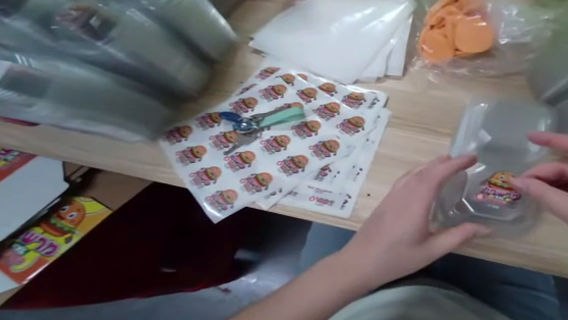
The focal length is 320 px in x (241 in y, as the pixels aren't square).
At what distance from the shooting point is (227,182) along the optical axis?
0.45 meters

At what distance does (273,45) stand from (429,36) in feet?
0.80

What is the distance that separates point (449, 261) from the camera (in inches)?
16.41

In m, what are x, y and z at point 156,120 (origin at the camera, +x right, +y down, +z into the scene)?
(-0.158, -0.073, 0.503)

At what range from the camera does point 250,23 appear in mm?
560

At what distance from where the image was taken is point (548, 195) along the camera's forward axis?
0.18m

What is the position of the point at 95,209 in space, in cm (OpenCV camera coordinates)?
(-27.9, 9.8, 65.1)

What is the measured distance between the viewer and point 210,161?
1.547ft

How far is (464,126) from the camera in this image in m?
0.28

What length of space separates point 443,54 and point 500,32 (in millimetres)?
85

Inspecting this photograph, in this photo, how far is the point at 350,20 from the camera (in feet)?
1.53

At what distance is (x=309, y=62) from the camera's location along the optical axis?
0.48 m

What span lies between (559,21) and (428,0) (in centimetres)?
19.2

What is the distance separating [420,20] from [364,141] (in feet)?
0.87

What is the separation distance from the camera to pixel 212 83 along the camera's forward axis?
0.53 m

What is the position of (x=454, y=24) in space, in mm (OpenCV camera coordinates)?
(214, -235, 356)
